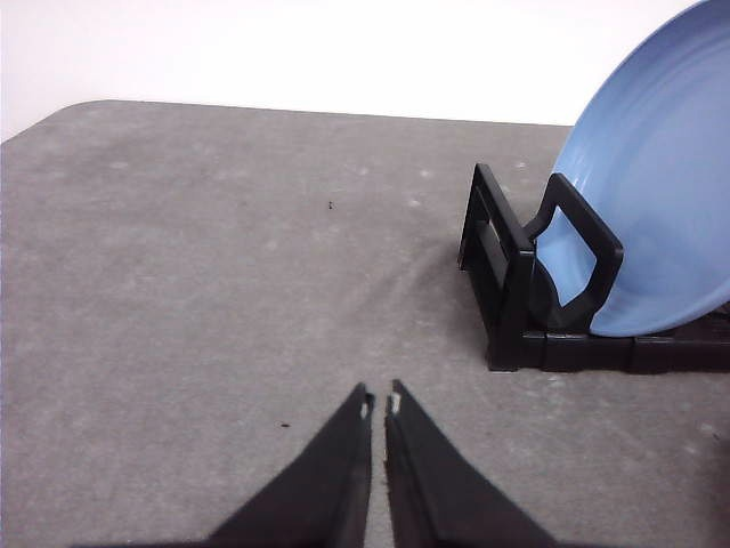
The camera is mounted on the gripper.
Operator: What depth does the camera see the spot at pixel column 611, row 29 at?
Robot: 65.5 centimeters.
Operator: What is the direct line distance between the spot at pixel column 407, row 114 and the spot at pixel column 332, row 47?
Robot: 13.1 centimeters.
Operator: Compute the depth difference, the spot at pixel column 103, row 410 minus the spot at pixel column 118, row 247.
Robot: -12.9 centimeters.
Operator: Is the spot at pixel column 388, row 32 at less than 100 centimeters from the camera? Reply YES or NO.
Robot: YES.
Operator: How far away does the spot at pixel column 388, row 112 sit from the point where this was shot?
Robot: 71.0 centimeters.
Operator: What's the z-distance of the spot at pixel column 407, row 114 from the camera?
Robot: 71.2 centimeters.
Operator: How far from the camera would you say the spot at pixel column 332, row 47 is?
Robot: 66.6 centimeters.
